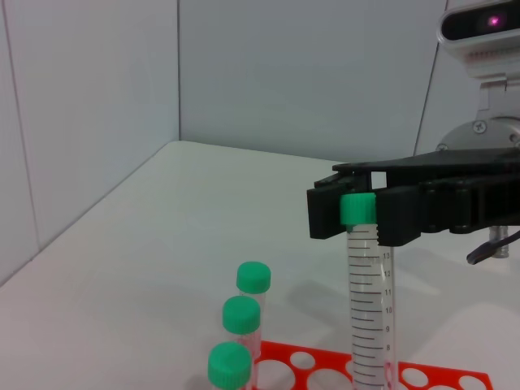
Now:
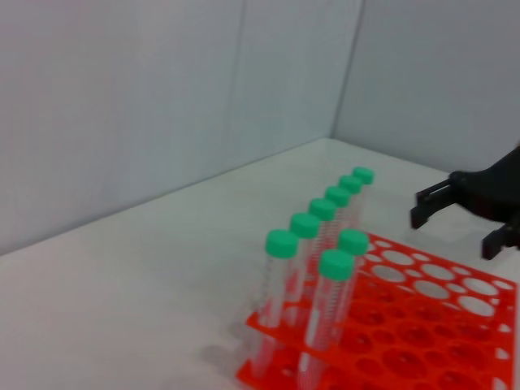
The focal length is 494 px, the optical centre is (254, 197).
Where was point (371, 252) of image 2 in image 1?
[289, 388]
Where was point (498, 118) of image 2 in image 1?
[364, 89]
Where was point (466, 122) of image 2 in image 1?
[330, 99]
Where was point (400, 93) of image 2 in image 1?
[250, 75]
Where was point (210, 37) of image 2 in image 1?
out of view
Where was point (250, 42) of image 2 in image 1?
[32, 60]
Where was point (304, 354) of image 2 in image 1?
out of view
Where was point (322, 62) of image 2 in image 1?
[148, 54]
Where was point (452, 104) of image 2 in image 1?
[312, 80]
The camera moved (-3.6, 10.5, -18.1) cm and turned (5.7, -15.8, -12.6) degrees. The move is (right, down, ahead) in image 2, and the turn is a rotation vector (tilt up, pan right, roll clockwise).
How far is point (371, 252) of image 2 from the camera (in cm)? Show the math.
In image 1: (289, 388)
Lens distortion: small
Corrected for the turn = (289, 388) rotated by (-5.7, 15.8, 12.6) degrees = (382, 477)
Shift in y = 477 − 252 = 225 px
Pixels from centre = 477 − 197 = 280 px
Depth = (focal length × move down − pixels from centre × move ahead) / shift = (494 × 10.5 − 280 × (-18.1)) / 225 = (5187 − (-5068)) / 225 = 10255 / 225 = 45.6 cm
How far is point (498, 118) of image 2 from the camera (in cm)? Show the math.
In image 1: (364, 89)
Lens distortion: small
Corrected for the turn = (364, 89) rotated by (-5.7, 15.8, 12.6) degrees = (535, 175)
Shift in y = 175 − 118 = 57 px
Pixels from centre = 175 − 197 = -22 px
Depth = (focal length × move down − pixels from centre × move ahead) / shift = (494 × 10.5 − (-22) × (-18.1)) / 57 = (5187 − 398.2) / 57 = 4788.8 / 57 = 84.0 cm
